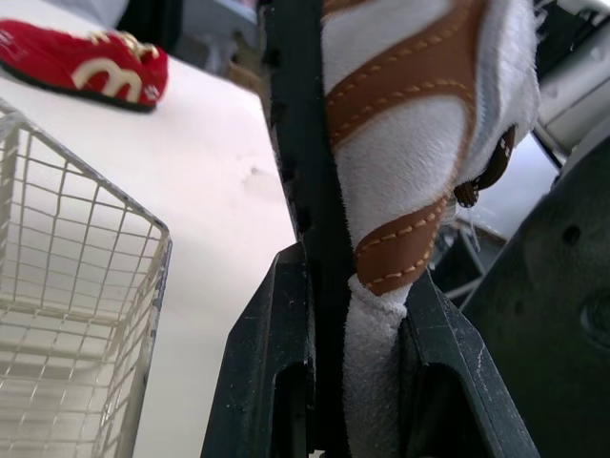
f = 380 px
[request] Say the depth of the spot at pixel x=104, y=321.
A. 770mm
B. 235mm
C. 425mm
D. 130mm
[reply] B.
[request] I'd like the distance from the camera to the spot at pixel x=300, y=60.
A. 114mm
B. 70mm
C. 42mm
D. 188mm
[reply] B.
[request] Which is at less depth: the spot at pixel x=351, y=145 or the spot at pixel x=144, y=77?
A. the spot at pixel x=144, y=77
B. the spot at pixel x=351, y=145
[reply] B.
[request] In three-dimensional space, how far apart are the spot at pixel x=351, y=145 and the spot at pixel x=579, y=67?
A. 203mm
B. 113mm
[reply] A.
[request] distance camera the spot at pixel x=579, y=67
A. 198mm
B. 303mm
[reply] A.
